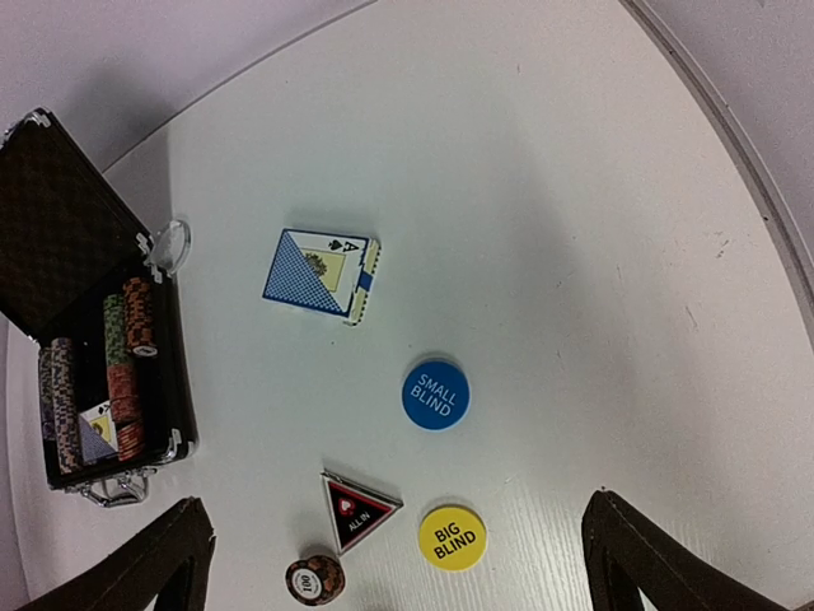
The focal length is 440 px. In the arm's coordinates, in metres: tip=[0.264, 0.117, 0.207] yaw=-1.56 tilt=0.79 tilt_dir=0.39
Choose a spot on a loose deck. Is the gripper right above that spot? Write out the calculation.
Loose deck: at (322, 274)
Where the gripper would land: (504, 453)
Gap right in the picture ≈ -0.133 m
Gap up in the picture ≈ 0.143 m
Picture right, in the arm's axes = (cos(yaw), sin(yaw)) = (cos(-1.56), sin(-1.56)) = (0.011, -1.000)
Picture up, in the arm's axes = (-sin(yaw), cos(yaw)) = (1.000, 0.011)
Move = gap right × picture right + gap up × picture up = -0.133 × (0.011, -1.000) + 0.143 × (1.000, 0.011) = (0.142, 0.135) m
Goal = tip + move = (0.264, 0.117) + (0.142, 0.135) = (0.406, 0.252) m
Length of the move = √(0.142² + 0.135²) = 0.196 m
Lined up (within 0.02 m)? 0.196 ≥ 0.02, so no
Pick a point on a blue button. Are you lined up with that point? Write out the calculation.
Blue button: at (435, 393)
Where the gripper would land: (504, 453)
Gap right in the picture ≈ -0.049 m
Gap up in the picture ≈ 0.046 m
Picture right, in the arm's axes = (cos(yaw), sin(yaw)) = (cos(-1.56), sin(-1.56)) = (0.011, -1.000)
Picture up, in the arm's axes = (-sin(yaw), cos(yaw)) = (1.000, 0.011)
Move = gap right × picture right + gap up × picture up = -0.049 × (0.011, -1.000) + 0.046 × (1.000, 0.011) = (0.045, 0.050) m
Goal = tip + move = (0.264, 0.117) + (0.045, 0.050) = (0.309, 0.167) m
Length of the move = √(0.045² + 0.050²) = 0.067 m
Lined up (within 0.02 m)? 0.067 ≥ 0.02, so no
